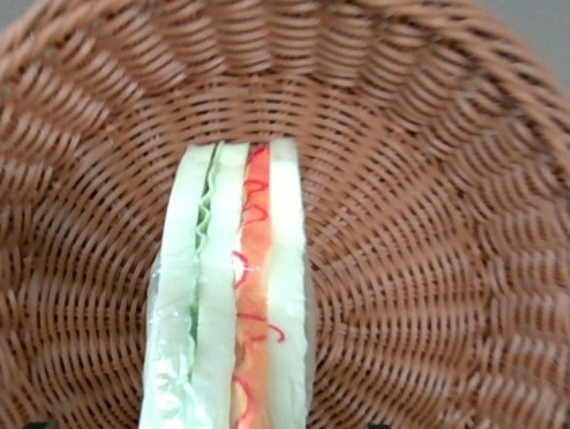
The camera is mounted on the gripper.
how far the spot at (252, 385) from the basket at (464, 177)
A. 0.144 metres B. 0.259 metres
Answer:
A. 0.144 metres
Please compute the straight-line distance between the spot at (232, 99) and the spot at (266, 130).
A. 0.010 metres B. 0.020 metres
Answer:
B. 0.020 metres
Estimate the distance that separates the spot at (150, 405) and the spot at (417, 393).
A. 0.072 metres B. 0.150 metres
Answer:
B. 0.150 metres
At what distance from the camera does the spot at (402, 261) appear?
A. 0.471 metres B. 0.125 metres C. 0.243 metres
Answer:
C. 0.243 metres
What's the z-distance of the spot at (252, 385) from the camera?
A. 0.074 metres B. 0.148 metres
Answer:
B. 0.148 metres
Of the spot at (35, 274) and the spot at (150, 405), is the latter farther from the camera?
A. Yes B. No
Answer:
B. No
